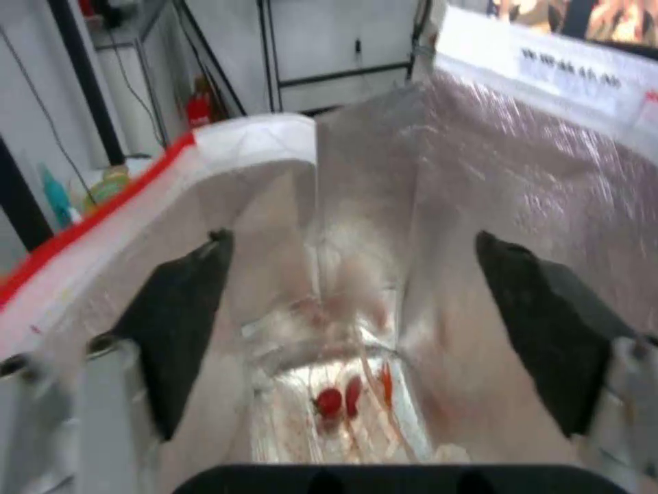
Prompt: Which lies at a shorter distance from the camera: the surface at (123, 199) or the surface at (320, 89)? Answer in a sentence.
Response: The surface at (123, 199) sits closer.

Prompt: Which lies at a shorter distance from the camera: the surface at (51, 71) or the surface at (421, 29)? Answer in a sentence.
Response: The surface at (51, 71) sits closer.

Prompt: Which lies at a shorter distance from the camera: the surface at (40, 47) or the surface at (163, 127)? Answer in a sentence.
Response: The surface at (40, 47) sits closer.

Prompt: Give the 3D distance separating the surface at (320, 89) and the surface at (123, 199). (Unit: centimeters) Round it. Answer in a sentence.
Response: My estimate is 292 cm.

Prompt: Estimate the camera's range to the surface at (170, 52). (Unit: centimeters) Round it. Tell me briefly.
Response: Around 215 cm.

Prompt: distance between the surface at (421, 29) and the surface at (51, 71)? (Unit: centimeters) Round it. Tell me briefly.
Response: Somewhere around 158 cm.

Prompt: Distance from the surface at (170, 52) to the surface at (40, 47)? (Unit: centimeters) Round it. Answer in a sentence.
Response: The distance is about 128 cm.

